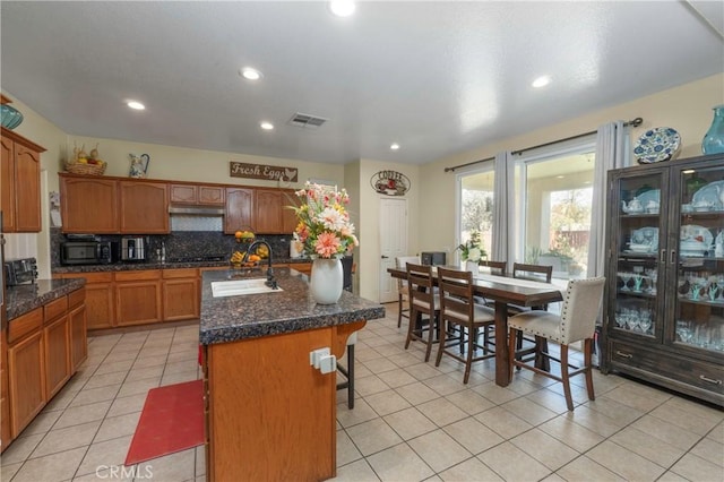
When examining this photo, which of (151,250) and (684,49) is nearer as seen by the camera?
(684,49)

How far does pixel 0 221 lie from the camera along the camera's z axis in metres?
1.74

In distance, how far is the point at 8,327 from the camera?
69.7 inches

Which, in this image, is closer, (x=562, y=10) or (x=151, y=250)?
(x=562, y=10)

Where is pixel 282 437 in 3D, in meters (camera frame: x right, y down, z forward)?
(-0.39, 0.97, 1.51)

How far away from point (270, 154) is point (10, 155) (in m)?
3.23

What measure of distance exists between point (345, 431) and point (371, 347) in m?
1.48

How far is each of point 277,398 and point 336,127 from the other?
3.12 m

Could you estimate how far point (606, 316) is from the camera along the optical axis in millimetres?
2873

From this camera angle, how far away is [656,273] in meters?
2.63

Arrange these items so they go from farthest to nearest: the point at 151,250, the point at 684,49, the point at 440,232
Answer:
the point at 440,232 > the point at 151,250 > the point at 684,49

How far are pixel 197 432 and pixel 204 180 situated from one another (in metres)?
4.23

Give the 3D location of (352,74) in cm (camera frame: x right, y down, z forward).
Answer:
(-8, -135, 248)

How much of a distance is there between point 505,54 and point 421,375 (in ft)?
8.98

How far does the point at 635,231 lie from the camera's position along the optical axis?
286 cm

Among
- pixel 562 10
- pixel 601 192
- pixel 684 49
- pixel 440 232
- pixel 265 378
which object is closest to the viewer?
pixel 265 378

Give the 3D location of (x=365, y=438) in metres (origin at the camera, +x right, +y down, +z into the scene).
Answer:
(0.03, 1.29, 2.00)

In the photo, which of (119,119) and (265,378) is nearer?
(265,378)

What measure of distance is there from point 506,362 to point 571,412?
550mm

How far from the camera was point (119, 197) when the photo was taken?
4.13 metres

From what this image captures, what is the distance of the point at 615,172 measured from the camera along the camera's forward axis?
9.29 ft

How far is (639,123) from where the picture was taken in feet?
9.68

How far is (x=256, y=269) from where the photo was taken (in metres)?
3.41
